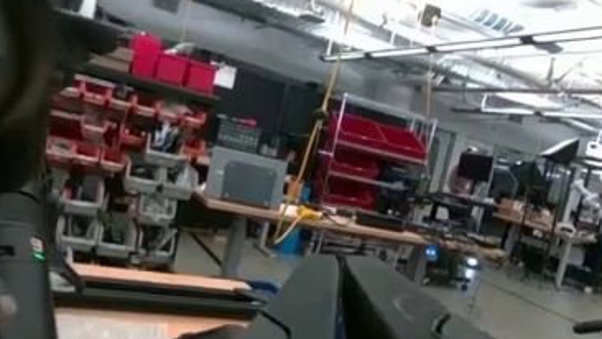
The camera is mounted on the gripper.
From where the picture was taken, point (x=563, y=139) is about 5.70 meters away.
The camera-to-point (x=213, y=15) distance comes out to 5.07 meters.
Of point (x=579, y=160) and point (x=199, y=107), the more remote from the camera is point (x=579, y=160).
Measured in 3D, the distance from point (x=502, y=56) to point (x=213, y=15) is 2.90 meters.
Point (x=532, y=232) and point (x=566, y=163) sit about 0.76 meters from each other.
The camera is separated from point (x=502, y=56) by 5.33 meters.
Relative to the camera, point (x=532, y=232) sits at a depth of 5.38 meters.
